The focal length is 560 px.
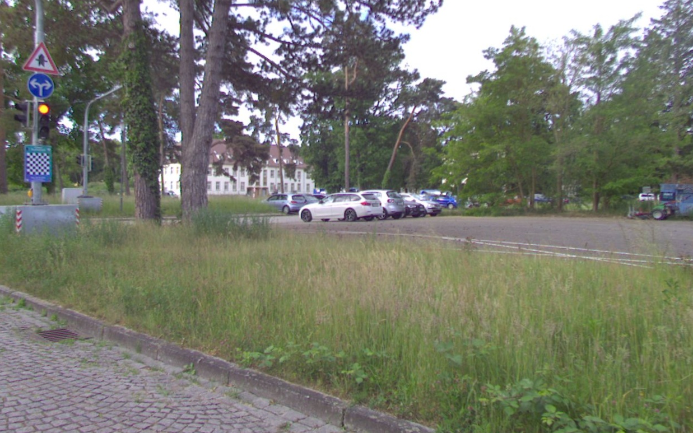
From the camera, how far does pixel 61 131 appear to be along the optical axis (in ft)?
144

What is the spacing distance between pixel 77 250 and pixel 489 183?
27673mm

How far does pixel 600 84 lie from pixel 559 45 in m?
4.25

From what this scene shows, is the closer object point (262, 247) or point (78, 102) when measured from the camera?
point (262, 247)

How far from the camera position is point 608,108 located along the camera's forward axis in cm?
3257

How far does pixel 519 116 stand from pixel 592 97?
384 cm

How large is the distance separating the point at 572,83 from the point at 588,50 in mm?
2272

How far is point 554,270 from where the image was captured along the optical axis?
778cm

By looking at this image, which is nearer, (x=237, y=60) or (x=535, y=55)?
(x=237, y=60)

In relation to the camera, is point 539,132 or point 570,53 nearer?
point 570,53

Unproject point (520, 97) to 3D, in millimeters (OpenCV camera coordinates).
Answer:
(10118, -6798, 33168)

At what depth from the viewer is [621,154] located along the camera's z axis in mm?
31199

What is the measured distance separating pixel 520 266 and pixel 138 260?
20.6 ft

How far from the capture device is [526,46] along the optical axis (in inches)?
1264

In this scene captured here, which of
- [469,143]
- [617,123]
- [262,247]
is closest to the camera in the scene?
[262,247]

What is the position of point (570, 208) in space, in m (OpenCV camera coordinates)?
(13.94, -0.59, 36.21)

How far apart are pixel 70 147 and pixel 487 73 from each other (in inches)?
1316

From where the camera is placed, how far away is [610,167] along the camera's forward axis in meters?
29.2

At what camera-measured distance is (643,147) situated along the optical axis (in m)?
29.9

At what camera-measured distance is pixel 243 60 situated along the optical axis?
19118 millimetres

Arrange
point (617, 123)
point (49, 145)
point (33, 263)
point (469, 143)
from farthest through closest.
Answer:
point (49, 145)
point (469, 143)
point (617, 123)
point (33, 263)

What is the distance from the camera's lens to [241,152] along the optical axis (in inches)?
1648

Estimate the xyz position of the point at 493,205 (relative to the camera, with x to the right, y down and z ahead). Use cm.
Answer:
(882, -68, 3471)
